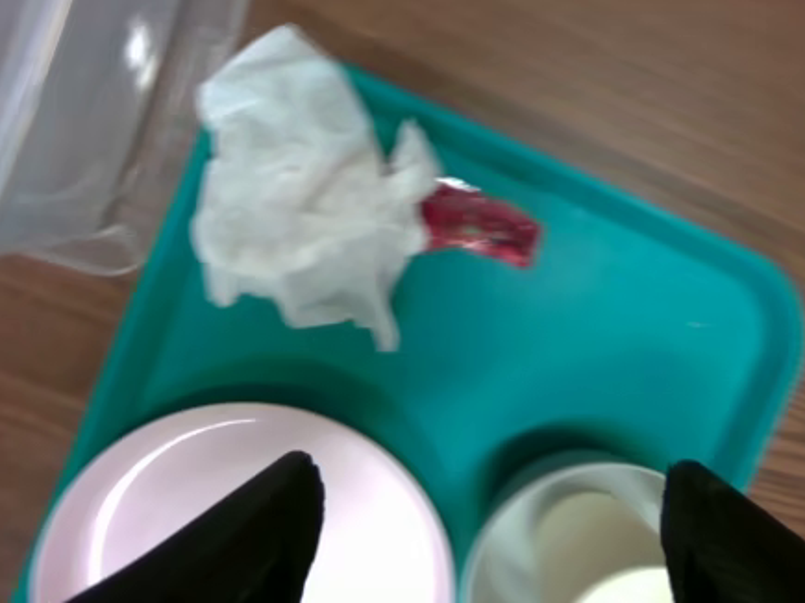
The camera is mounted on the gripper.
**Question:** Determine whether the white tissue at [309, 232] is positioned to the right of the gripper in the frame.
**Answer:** No.

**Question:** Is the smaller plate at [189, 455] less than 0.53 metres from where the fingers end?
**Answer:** Yes.

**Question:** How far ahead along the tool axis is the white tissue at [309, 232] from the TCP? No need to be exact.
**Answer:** 16 centimetres.

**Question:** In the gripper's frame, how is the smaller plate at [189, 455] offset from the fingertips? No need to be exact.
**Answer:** Left 14 centimetres, down 13 centimetres and forward 14 centimetres.

